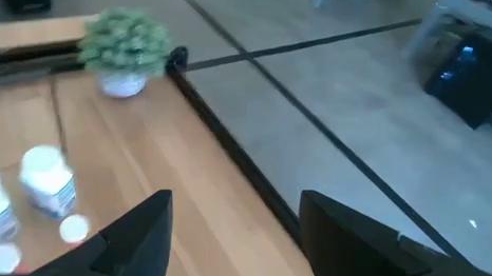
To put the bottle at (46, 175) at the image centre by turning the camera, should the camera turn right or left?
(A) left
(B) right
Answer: A
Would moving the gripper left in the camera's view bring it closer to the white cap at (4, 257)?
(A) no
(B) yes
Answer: B
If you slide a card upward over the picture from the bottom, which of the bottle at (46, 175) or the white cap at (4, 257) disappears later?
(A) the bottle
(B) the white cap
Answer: A
